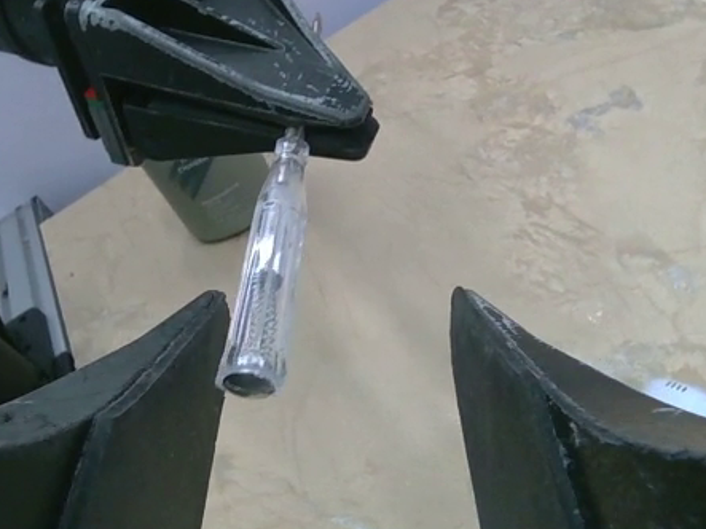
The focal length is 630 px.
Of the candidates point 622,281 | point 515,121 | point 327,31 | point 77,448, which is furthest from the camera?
point 327,31

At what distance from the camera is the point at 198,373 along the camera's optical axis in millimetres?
118

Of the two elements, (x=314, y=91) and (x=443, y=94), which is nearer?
(x=314, y=91)

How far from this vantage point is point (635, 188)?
407 mm

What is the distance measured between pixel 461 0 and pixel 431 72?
129 millimetres

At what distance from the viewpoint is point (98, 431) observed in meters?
0.072

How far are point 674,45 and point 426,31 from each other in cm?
24.3

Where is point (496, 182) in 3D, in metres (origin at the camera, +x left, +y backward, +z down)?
(-0.104, -0.456, -0.060)

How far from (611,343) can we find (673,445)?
0.310 m

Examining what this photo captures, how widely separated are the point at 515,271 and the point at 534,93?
0.617ft

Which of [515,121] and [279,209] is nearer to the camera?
[279,209]

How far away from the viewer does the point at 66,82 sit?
0.187 meters

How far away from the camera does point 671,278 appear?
0.357m

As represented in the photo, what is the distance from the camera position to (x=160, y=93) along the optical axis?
183mm

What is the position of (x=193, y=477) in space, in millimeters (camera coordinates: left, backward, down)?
(29, -116, 39)

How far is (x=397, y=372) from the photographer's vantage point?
379 millimetres

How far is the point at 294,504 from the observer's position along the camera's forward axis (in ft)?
1.141

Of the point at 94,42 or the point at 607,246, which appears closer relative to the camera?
the point at 94,42

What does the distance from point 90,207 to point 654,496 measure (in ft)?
2.147

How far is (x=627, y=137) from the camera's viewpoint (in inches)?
17.32

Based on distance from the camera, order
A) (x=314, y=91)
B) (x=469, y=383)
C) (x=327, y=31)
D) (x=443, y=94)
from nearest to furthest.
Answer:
(x=469, y=383) < (x=314, y=91) < (x=443, y=94) < (x=327, y=31)

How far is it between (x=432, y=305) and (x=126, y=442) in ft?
1.088

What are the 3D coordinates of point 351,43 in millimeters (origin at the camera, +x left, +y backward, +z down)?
(2, -675, -242)
